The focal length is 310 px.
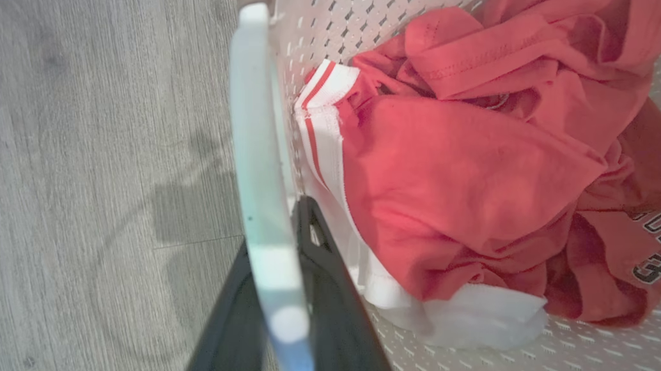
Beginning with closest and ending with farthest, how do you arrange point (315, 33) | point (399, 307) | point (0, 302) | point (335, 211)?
1. point (315, 33)
2. point (335, 211)
3. point (399, 307)
4. point (0, 302)

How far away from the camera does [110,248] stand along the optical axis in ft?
0.78

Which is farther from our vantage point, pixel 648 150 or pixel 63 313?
pixel 63 313

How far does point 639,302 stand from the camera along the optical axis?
0.19 meters

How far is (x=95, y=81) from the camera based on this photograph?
0.22 metres

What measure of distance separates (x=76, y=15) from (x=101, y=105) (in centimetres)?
7.6

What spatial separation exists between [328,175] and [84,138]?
20.8cm

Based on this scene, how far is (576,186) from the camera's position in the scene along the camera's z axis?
17.0 cm

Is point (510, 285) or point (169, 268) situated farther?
point (169, 268)

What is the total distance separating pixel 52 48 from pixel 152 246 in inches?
6.95

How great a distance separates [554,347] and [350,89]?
0.18 meters

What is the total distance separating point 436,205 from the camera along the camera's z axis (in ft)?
0.59

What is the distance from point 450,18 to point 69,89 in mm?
275

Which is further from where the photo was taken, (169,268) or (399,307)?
(169,268)

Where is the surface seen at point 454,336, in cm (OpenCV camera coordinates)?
(6.7, 8.3, 18.3)

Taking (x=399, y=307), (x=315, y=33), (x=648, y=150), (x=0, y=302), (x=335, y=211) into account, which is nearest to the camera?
(x=315, y=33)

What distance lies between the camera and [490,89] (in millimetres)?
170

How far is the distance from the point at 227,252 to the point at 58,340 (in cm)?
16.1

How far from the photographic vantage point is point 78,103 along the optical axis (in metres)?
0.22

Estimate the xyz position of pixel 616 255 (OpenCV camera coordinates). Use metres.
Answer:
(0.163, 0.040, 0.192)

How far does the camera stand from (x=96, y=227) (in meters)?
0.23

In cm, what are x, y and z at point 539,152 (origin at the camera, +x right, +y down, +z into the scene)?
(10.7, -1.7, 17.0)

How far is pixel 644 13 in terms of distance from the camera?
164mm
